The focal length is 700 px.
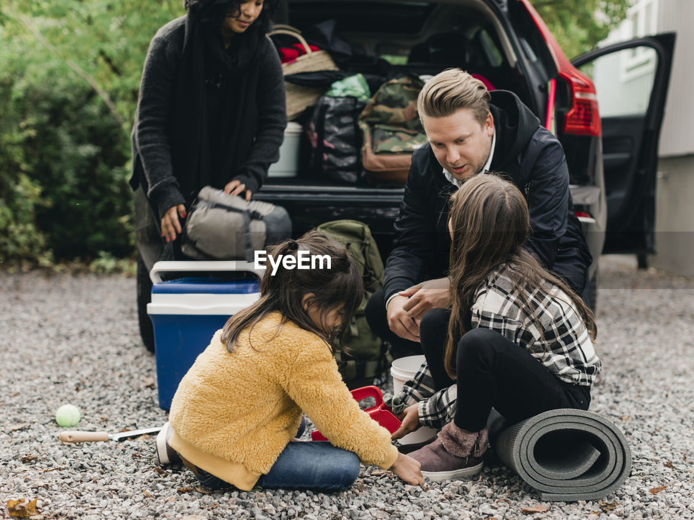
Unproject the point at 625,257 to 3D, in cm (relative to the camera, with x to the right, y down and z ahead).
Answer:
(373, -3, 930)

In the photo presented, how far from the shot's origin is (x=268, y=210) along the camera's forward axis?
8.65ft

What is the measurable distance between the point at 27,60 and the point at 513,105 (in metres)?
5.82

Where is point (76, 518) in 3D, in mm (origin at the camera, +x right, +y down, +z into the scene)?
(-725, 694, 1878)

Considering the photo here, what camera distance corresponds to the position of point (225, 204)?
2586mm

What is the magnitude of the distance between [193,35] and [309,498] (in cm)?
180

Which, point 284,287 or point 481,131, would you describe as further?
point 481,131

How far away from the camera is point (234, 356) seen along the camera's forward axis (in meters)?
1.93

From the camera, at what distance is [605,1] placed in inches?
296

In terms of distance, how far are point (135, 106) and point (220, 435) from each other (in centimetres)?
495

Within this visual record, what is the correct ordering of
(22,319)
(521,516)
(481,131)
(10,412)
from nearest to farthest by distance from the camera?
(521,516) < (481,131) < (10,412) < (22,319)

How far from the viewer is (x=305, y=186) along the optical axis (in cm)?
332

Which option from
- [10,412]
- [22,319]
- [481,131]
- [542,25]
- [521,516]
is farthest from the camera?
[22,319]

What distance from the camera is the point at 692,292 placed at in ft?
20.3

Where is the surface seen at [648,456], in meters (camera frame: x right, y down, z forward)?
(1.03, 0.67, 2.37)

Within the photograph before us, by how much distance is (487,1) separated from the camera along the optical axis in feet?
11.1

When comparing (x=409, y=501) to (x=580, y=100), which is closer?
(x=409, y=501)

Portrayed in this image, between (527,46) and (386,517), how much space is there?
2.37 metres

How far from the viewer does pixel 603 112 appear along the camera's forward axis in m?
10.8

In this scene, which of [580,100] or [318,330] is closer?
[318,330]

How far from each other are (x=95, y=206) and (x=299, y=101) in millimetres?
4050

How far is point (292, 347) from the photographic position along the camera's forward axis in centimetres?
190

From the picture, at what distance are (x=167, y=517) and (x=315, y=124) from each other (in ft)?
7.44
